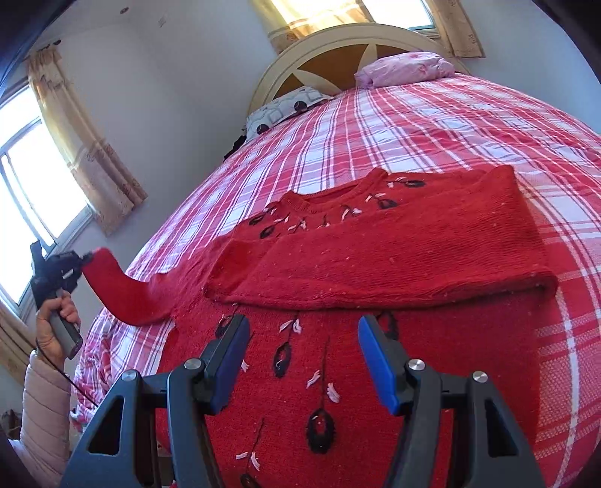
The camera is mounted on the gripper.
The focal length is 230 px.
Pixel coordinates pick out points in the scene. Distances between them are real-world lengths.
The spot at pixel (448, 314) lies at a distance from the spot at pixel (231, 70) of about 214.6 centimeters.
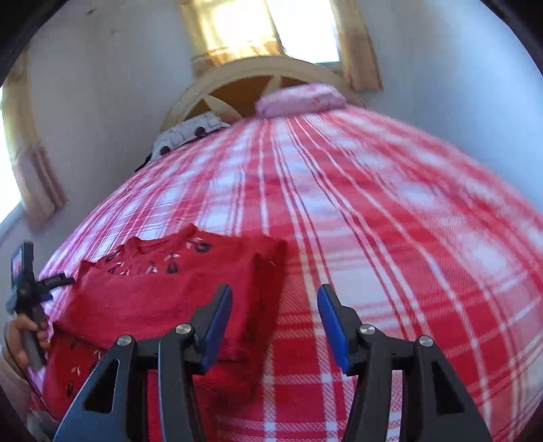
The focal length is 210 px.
The spot at pixel (314, 340) lies at a distance from the spot at pixel (127, 163) of about 239.5 centimeters.
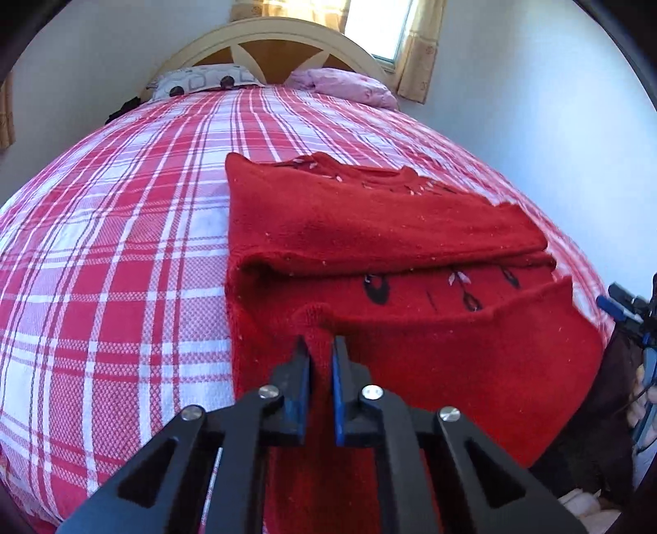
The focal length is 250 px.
The spot at pixel (458, 282) lies at a distance from the spot at pixel (256, 102) of about 85.9 centimeters.
